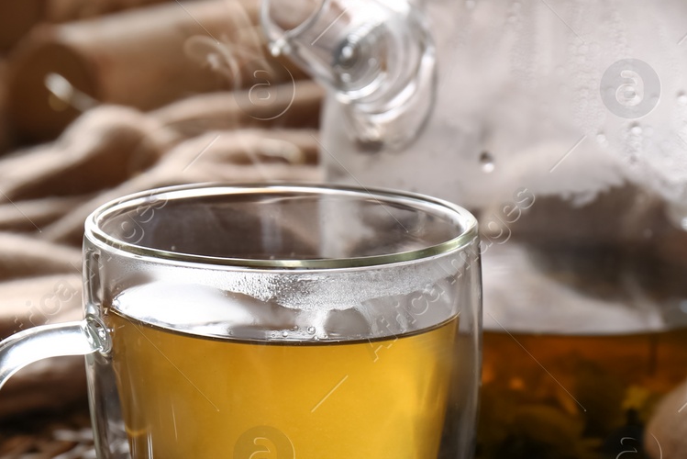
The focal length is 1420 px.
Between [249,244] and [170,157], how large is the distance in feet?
1.41

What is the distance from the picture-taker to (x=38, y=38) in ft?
4.07

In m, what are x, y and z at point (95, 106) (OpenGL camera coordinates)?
(-0.20, 0.10, -1.20)

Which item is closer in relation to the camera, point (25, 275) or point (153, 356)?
point (153, 356)

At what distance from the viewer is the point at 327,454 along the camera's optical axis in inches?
17.6

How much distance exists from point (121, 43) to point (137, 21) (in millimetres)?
63

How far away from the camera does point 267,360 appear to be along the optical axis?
44 cm

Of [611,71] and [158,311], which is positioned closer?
[158,311]

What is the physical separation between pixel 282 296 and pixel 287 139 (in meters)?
0.59

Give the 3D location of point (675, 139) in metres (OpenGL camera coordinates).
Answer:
(0.16, 0.04, -0.66)

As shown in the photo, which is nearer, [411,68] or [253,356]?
[253,356]

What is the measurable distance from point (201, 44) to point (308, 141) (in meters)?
0.33

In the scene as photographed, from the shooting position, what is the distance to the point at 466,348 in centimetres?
48

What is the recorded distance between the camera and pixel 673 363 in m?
0.64

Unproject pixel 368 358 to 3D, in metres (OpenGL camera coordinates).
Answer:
(0.01, -0.04, -0.45)

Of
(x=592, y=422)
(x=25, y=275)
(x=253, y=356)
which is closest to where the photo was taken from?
(x=253, y=356)

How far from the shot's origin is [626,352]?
629 millimetres

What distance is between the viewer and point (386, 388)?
45cm

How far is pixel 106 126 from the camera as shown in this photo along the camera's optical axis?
3.39 ft

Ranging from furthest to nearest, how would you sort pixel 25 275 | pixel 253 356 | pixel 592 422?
pixel 25 275 → pixel 592 422 → pixel 253 356

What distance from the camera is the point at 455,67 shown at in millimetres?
655

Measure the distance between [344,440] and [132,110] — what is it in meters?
0.76

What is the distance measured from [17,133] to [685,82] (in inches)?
30.7
